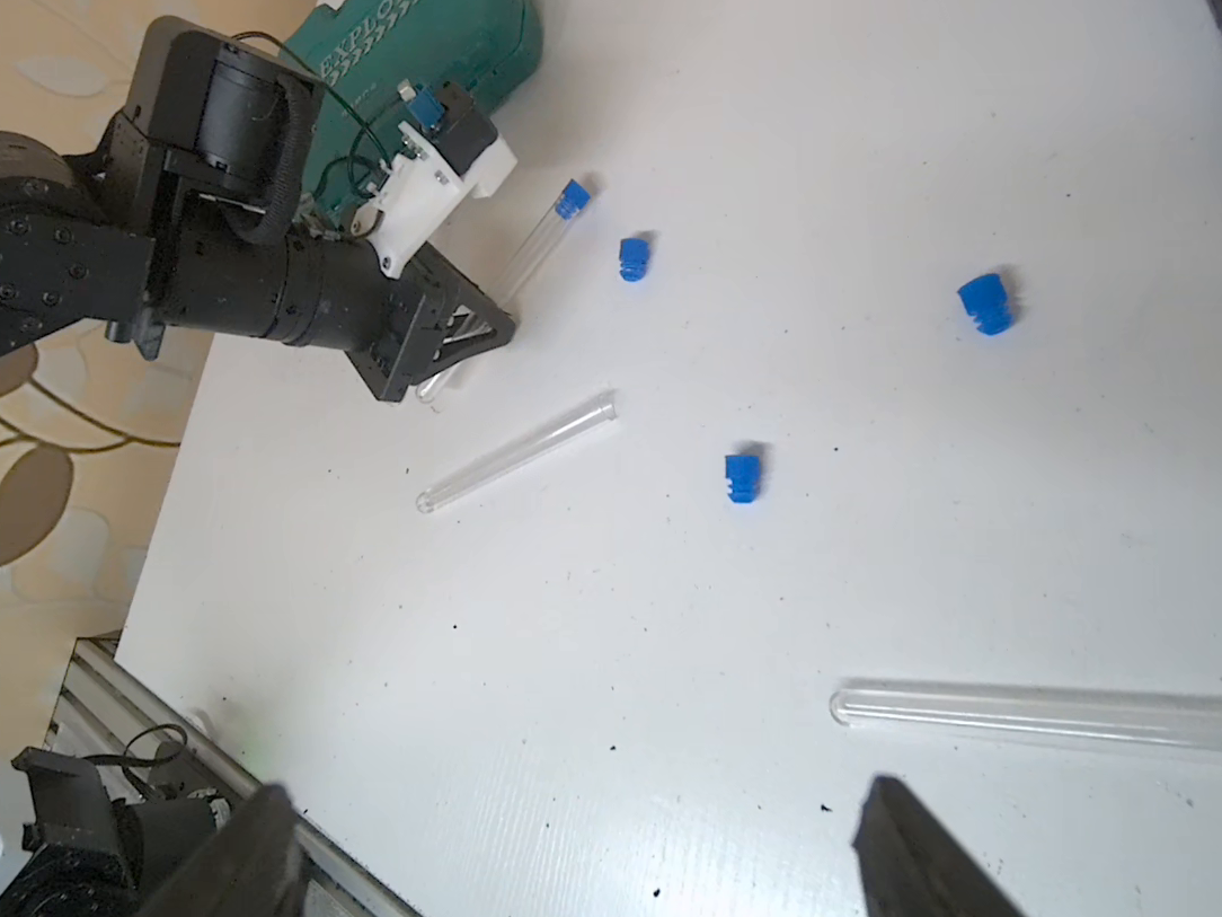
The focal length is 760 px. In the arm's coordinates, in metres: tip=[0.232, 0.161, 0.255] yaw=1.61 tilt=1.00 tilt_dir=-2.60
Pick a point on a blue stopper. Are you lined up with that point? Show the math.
Blue stopper: pixel (982, 296)
Spot straight below the gripper: (964, 755)
Error right in the picture ~ 0.036 m
Error up in the picture ~ 0.163 m
Picture right, in the arm's axes = (cos(yaw), sin(yaw)) = (cos(1.61), sin(1.61)) = (-0.039, 0.999)
Picture up, in the arm's axes = (-sin(yaw), cos(yaw)) = (-0.999, -0.039)
Move = error right * picture right + error up * picture up = 0.036 * (-0.039, 0.999) + 0.163 * (-0.999, -0.039) = (-0.164, 0.030) m
Goal = tip + move = (0.232, 0.161) + (-0.164, 0.030) = (0.068, 0.191) m
Length of the move = sqrt((-0.164)**2 + 0.030**2) = 0.167 m
Lined up (within 0.02 m)? 0.167 >= 0.02, so no
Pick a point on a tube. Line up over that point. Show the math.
Tube: pixel (598, 408)
Spot straight below the gripper: (964, 755)
Error right in the picture ~ -0.157 m
Error up in the picture ~ 0.160 m
Picture right, in the arm's axes = (cos(yaw), sin(yaw)) = (cos(1.61), sin(1.61)) = (-0.039, 0.999)
Picture up, in the arm's axes = (-sin(yaw), cos(yaw)) = (-0.999, -0.039)
Move = error right * picture right + error up * picture up = -0.157 * (-0.039, 0.999) + 0.160 * (-0.999, -0.039) = (-0.154, -0.163) m
Goal = tip + move = (0.232, 0.161) + (-0.154, -0.163) = (0.078, -0.002) m
Length of the move = sqrt((-0.154)**2 + (-0.163)**2) = 0.224 m
Lined up before moving (within 0.02 m)? 0.224 >= 0.02, so no
